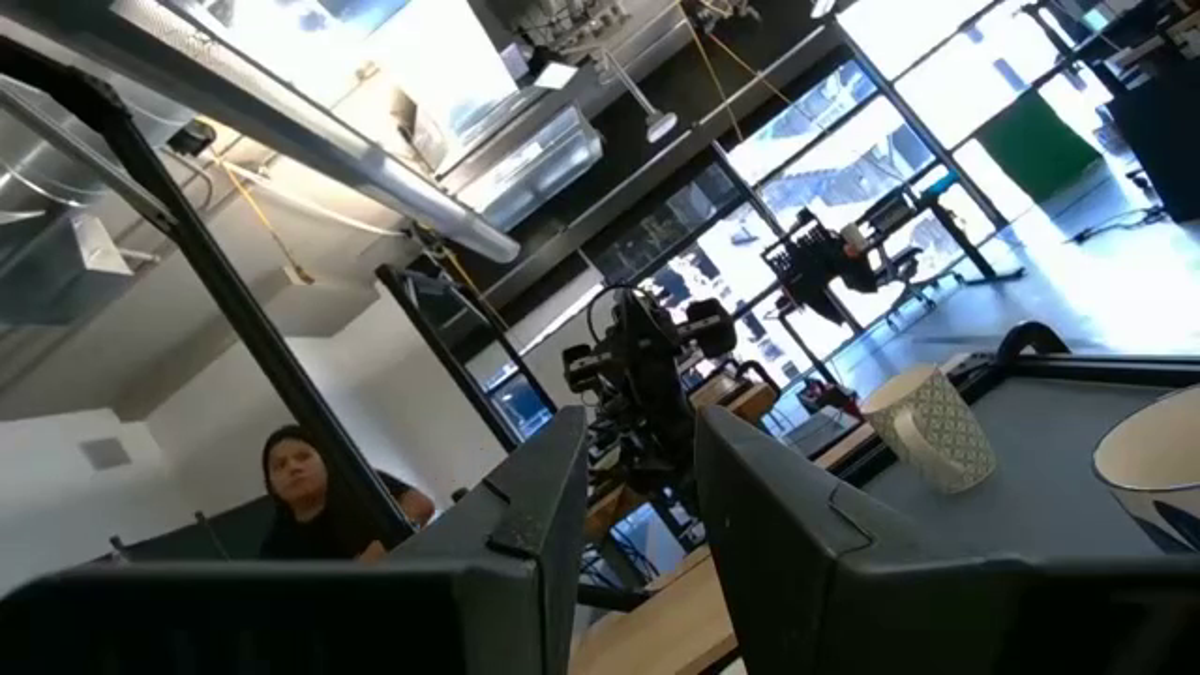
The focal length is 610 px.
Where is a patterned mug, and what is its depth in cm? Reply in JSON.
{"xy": [919, 413], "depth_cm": 57.5}
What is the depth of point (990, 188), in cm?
383.8
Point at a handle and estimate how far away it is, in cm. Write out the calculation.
Pixel: (940, 467)
Opposite edges: (897, 417), (953, 482)
Apparent size = sqrt((953 - 897)^2 + (482 - 417)^2) = 86 px
Physical size: about 7.9 cm
Depth = focal length * physical size / apparent size = 610 * 7.9 / 86 = 56.0 cm
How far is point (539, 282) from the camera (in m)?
4.412
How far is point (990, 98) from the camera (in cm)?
391.4
